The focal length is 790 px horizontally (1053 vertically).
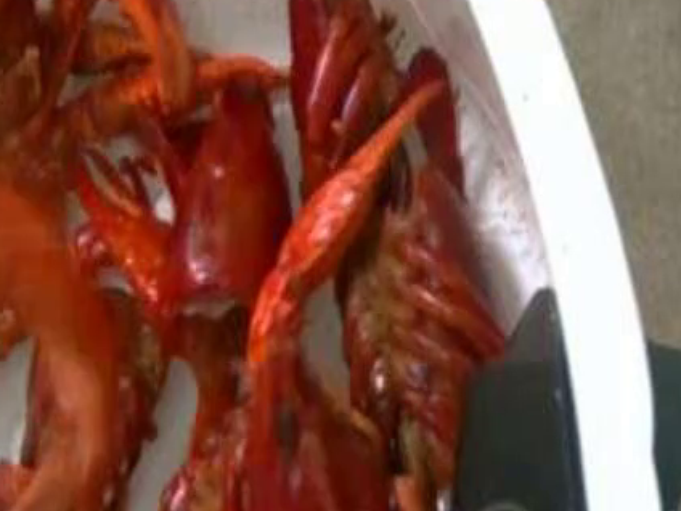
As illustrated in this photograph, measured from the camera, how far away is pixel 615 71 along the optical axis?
708 millimetres

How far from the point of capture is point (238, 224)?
0.209 meters

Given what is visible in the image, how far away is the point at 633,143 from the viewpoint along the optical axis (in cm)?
69.8

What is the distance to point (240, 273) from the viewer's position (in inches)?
8.19

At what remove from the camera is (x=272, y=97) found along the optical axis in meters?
0.214

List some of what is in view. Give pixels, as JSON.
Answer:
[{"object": "container", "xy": [570, 175]}]

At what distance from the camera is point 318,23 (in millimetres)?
192

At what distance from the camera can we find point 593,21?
721mm

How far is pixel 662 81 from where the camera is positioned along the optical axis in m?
0.681
